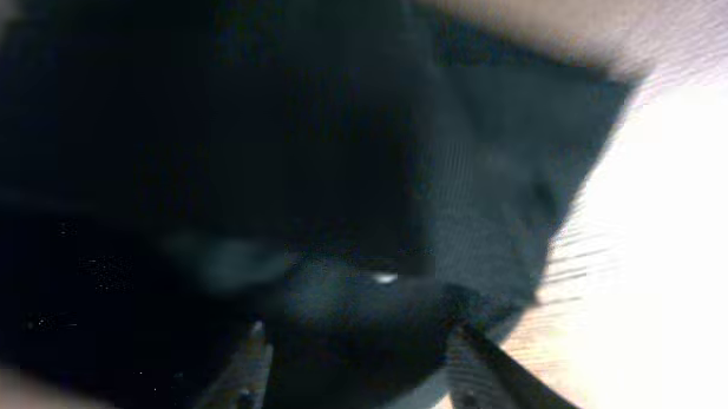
i need the depth for the point at (668,222)
Answer:
~14.1cm
As seen in the photo, which lies farther from the camera: the point at (100,131) or the point at (577,13)?
Answer:
the point at (100,131)
Estimate how far from the lens the point at (365,332) is.
Answer:
~17.8cm
From where this photo was taken, how far away is the point at (384,94)?
Answer:
~14.7cm
Is the point at (452,28) out past 6cm from the camera? True or false?
Answer:
true
